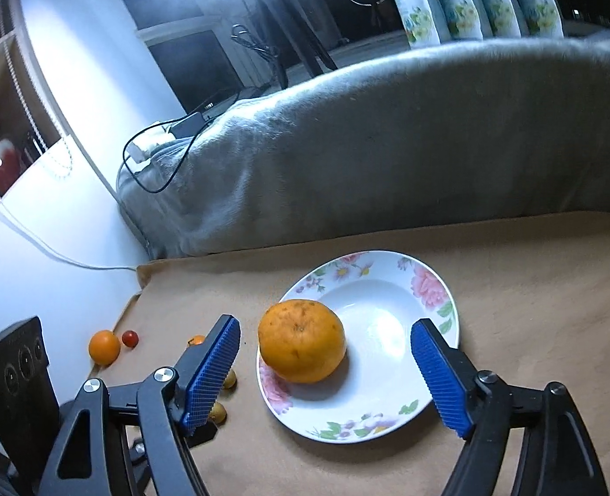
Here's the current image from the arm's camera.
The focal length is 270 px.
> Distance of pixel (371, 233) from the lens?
30.3 cm
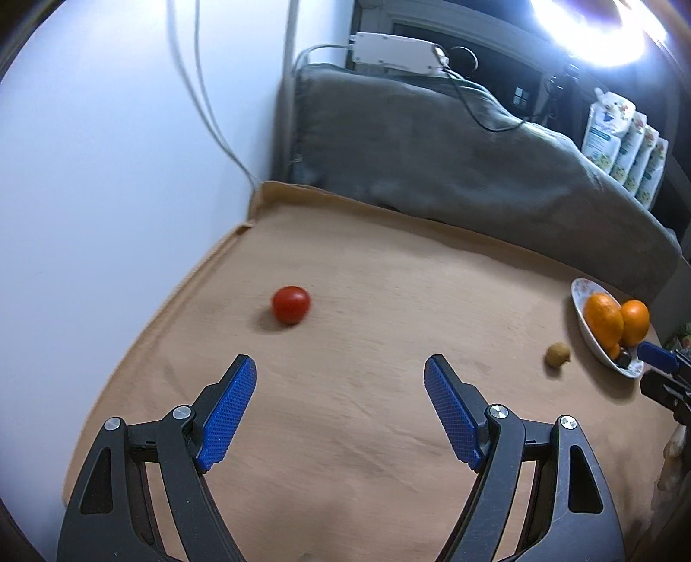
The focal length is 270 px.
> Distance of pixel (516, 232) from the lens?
30.6 cm
